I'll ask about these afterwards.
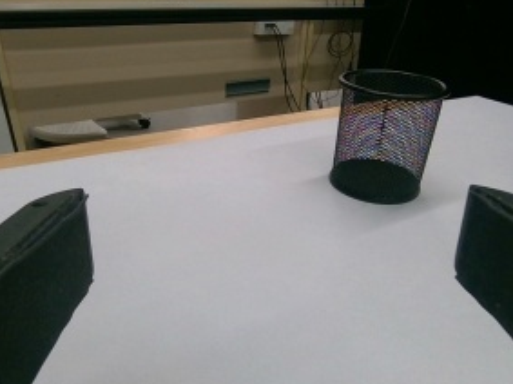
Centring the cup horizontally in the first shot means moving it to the left.
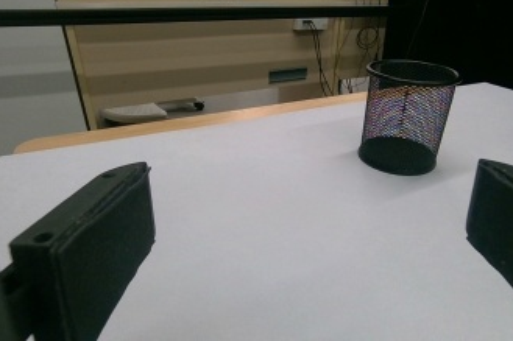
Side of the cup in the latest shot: right.
